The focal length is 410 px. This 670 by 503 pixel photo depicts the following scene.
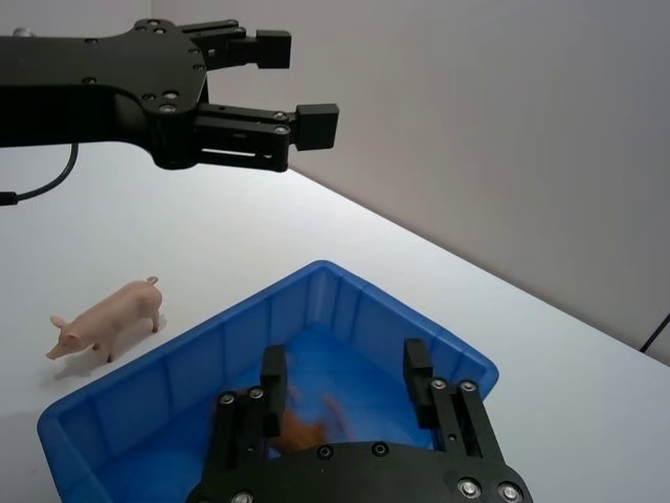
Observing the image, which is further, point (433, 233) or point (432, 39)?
point (433, 233)

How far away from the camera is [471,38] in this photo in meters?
0.450

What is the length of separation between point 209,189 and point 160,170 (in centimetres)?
9.5

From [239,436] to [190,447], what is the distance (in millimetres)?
188

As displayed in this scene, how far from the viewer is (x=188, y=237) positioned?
515 mm

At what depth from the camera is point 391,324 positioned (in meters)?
0.342

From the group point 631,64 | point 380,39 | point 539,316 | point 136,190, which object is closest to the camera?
point 631,64

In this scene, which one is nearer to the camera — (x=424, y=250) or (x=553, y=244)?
(x=553, y=244)

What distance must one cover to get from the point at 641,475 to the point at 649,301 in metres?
0.180

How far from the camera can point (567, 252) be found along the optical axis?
1.502 feet

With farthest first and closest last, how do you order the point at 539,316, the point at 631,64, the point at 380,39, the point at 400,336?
the point at 380,39 → the point at 539,316 → the point at 631,64 → the point at 400,336

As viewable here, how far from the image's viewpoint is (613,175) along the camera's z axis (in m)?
0.404

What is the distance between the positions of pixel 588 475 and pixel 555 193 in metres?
0.274

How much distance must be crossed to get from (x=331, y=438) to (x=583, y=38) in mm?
422

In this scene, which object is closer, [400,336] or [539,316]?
[400,336]

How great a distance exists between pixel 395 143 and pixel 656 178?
295mm

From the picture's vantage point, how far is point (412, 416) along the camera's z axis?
336 millimetres

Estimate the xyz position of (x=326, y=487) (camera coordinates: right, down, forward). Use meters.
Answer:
(-0.002, 0.058, 0.100)

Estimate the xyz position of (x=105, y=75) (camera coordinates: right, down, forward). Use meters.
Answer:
(-0.090, -0.069, 0.161)

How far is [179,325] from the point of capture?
39.9 cm

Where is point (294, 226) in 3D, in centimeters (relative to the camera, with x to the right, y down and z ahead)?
(-5.1, -3.4, 55.8)

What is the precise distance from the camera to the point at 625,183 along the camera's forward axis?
399 mm

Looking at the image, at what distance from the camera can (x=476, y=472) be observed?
0.340 feet
